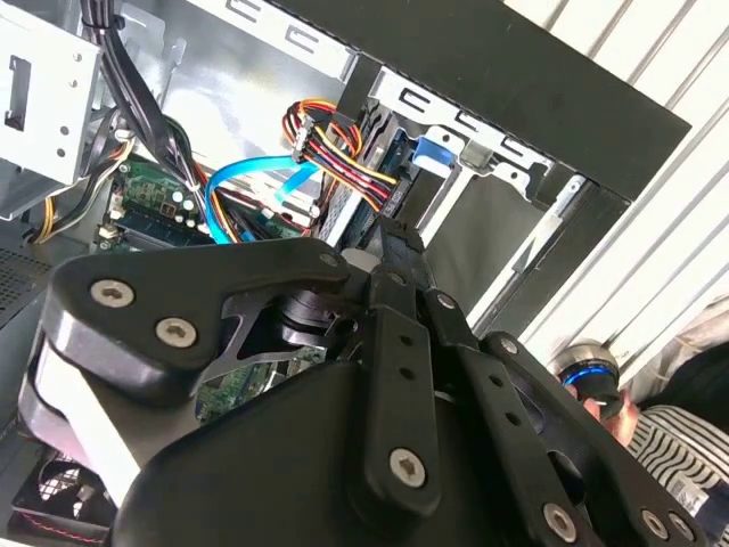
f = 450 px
the point at 133,179 / the point at 52,81 distance (m) = 0.18
larger camera distance the point at 78,138 or the point at 146,398 = point at 78,138
the point at 295,435 depth value (m) = 0.07
more distant: the point at 133,179 or the point at 620,405 = point at 620,405
the point at 52,81/the point at 328,262 closer to camera = point at 328,262
the point at 146,398 distance from the point at 620,405 (m) = 0.47
